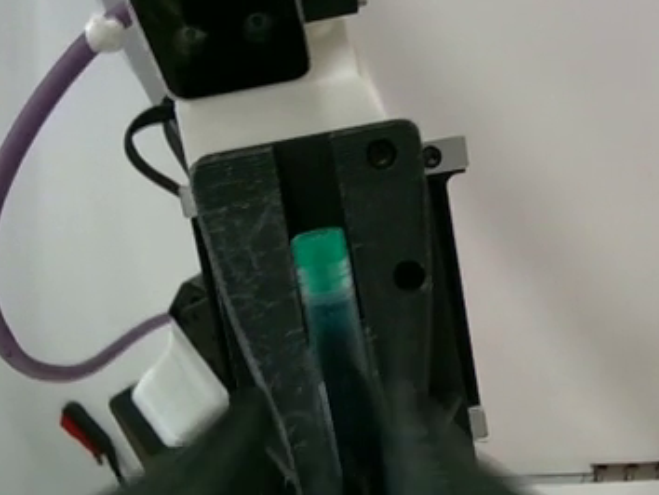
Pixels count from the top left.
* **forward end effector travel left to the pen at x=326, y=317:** 0.007 m
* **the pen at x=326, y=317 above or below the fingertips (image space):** above
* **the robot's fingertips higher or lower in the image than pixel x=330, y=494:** higher
